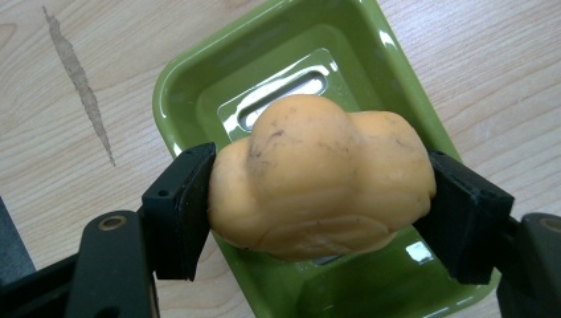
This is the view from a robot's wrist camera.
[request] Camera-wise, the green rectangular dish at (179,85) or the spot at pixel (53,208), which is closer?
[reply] the green rectangular dish at (179,85)
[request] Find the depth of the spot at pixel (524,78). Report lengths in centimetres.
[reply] 12.7 centimetres
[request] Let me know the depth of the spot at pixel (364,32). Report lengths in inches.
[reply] 4.2 inches
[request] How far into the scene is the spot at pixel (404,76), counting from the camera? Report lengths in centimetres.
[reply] 10.2 centimetres
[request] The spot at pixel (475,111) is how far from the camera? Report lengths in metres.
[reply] 0.130 metres
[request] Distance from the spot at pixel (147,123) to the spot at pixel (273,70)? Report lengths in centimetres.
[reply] 7.3 centimetres
